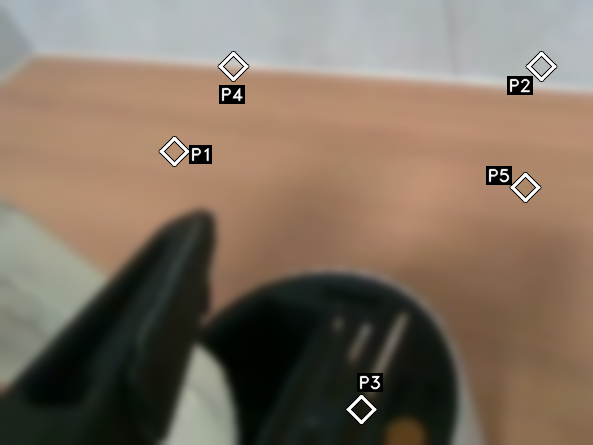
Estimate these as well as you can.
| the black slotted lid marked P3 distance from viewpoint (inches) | 9.9 |
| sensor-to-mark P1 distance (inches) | 33.6 |
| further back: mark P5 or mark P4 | mark P4 |
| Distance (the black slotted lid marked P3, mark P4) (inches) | 29.0 |
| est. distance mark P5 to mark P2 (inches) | 5.9 |
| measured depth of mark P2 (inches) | 24.9 |
